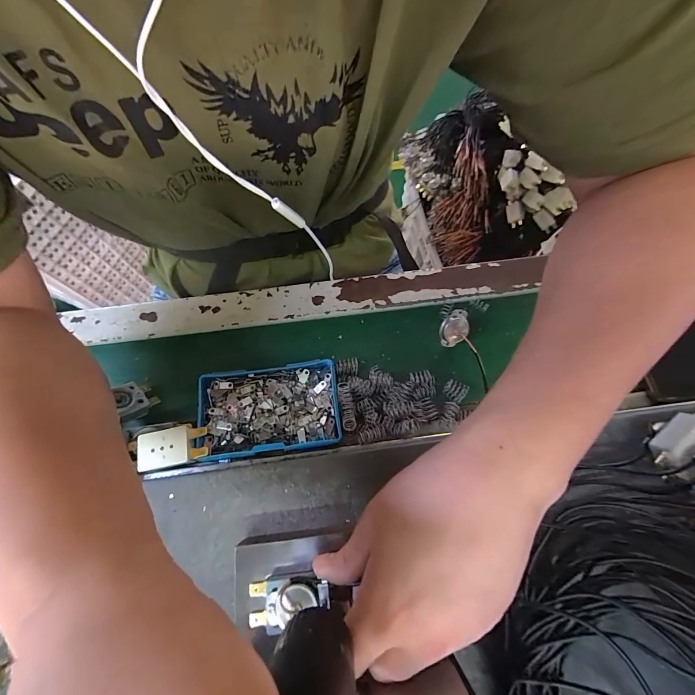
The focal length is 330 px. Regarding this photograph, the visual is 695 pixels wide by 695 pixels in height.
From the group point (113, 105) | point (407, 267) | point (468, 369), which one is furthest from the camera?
point (407, 267)

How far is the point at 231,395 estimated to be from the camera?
0.285 m

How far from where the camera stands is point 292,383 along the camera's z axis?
29.3 cm

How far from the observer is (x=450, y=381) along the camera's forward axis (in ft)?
0.985

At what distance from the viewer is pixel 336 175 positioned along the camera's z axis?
23.5 centimetres

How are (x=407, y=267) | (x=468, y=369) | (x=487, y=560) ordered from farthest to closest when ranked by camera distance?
(x=407, y=267) > (x=468, y=369) > (x=487, y=560)

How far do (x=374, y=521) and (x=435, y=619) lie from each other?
0.048 metres

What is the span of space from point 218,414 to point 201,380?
0.033m

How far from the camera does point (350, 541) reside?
0.193 meters

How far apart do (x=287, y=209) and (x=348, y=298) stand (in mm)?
124

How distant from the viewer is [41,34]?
142mm

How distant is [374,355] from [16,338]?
0.808ft

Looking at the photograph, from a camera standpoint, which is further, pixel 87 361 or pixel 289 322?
pixel 289 322

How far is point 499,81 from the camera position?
198mm

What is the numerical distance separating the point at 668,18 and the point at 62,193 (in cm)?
33.4

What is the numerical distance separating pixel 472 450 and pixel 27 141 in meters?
0.282

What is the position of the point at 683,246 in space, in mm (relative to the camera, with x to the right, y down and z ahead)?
(190, -57, 187)

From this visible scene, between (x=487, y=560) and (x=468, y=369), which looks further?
(x=468, y=369)

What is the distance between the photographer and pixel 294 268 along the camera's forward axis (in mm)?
341

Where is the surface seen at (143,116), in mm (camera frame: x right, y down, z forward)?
(-113, -129, 184)

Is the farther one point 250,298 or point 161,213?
point 250,298

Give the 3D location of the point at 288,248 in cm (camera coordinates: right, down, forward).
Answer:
(-6.0, -10.0, 33.6)

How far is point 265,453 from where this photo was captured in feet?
0.879
